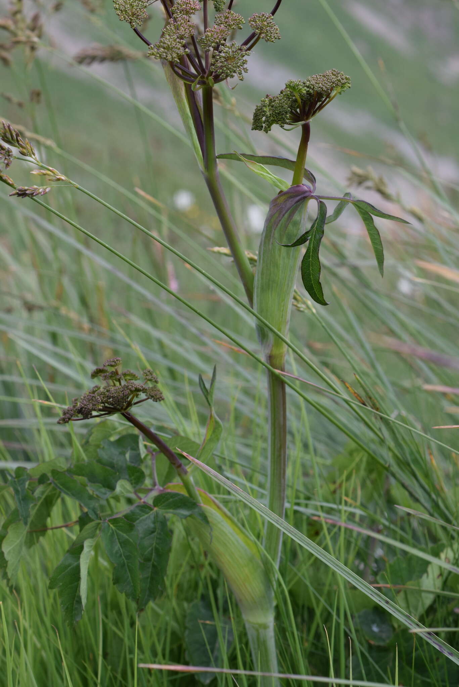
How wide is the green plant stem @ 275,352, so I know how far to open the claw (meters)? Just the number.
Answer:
0.013
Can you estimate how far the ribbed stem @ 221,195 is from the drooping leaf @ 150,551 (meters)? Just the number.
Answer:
0.218
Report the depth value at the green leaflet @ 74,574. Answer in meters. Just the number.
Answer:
0.472
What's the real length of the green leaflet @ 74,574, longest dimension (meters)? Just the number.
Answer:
0.061
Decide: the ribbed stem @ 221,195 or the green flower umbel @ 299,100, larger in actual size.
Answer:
ribbed stem
